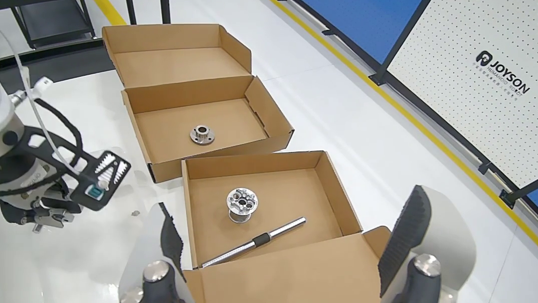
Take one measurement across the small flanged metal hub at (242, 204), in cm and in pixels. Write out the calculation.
Actual span ≈ 5.4 cm
Endpoints: (228, 207), (257, 202)
Span in pixels = √((257 − 228)² + (207 − 202)²) = 29 px
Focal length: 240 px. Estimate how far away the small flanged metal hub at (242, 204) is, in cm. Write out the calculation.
Depth = focal length × actual span / span in pixels = 240 × 5.4 / 29 = 44.7 cm
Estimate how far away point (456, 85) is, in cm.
160.9
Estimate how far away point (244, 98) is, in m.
0.664
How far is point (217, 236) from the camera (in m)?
0.450
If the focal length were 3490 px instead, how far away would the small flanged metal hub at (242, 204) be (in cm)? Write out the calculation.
Depth = focal length × actual span / span in pixels = 3490 × 5.4 / 29 = 649.9 cm
